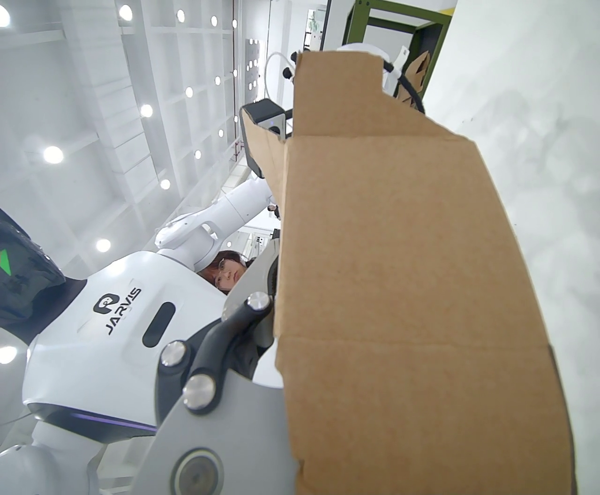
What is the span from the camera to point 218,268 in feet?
3.19

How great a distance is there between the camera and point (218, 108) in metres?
6.10

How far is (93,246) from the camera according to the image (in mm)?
3807

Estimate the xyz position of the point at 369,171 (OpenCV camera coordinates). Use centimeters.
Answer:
(2.9, -2.5, 8.2)

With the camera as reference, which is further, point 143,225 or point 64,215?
point 143,225

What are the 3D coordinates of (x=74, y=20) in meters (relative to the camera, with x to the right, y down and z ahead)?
(-3.050, -3.078, 2.704)

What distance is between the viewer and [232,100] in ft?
21.74

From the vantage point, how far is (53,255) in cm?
332.4

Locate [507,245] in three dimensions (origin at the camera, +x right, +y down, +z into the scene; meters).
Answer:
(0.068, 0.002, 0.065)

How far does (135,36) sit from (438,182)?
18.675 ft

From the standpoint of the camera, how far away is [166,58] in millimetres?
4210

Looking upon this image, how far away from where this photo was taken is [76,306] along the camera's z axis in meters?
0.31

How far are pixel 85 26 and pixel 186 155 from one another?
2823 mm

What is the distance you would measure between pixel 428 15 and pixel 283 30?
21.791 ft

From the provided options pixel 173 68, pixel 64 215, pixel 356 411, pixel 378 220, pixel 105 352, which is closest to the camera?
pixel 356 411

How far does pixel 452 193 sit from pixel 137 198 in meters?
5.44

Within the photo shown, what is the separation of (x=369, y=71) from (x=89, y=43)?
5.13 metres

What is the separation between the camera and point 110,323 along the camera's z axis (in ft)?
0.96

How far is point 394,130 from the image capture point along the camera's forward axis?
8.7 cm

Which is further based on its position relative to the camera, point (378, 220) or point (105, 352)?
point (105, 352)

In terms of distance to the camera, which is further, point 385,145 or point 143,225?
point 143,225

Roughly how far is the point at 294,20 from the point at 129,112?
177.40 inches

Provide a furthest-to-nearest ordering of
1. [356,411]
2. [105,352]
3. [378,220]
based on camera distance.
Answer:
[105,352] → [378,220] → [356,411]
